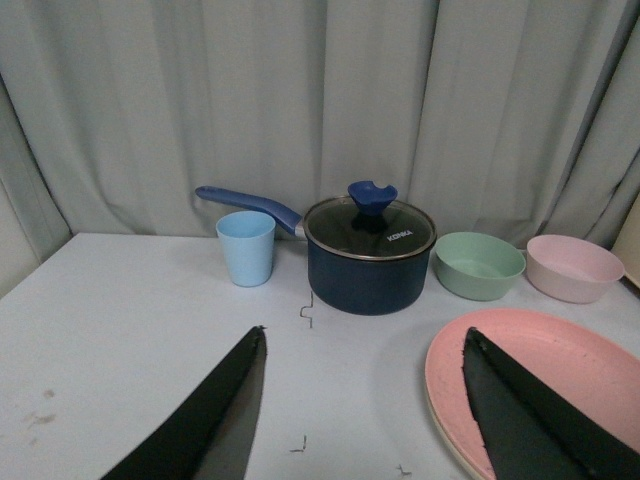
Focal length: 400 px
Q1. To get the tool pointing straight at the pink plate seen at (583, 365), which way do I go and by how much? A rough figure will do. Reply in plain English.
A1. 27 centimetres right and 25 centimetres down, then it's aligned.

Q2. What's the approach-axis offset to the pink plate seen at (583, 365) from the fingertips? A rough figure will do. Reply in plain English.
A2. 23 centimetres ahead.

